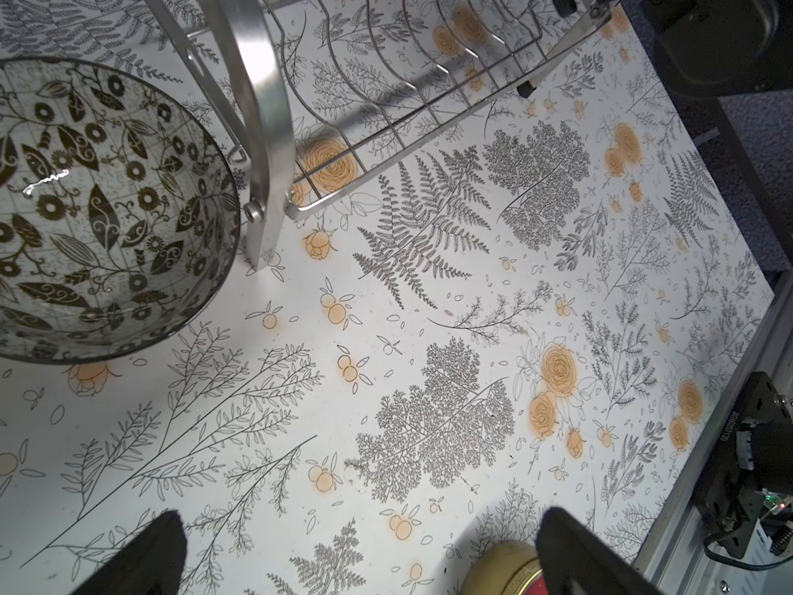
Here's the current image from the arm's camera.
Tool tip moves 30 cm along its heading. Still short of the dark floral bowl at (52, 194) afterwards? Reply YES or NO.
NO.
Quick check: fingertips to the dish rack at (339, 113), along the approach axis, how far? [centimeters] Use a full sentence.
The forward distance from the fingertips along the gripper's pointing direction to the dish rack at (339, 113) is 24.1 cm.
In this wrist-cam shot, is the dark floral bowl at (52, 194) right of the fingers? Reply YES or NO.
NO.
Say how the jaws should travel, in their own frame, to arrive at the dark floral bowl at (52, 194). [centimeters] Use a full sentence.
Move the gripper 14.7 cm to the left, 5.9 cm up and 12.0 cm forward.
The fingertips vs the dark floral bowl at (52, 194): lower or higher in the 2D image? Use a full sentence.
In the 2D image, the fingertips appear lower than the dark floral bowl at (52, 194).
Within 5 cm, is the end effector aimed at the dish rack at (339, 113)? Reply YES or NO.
NO.
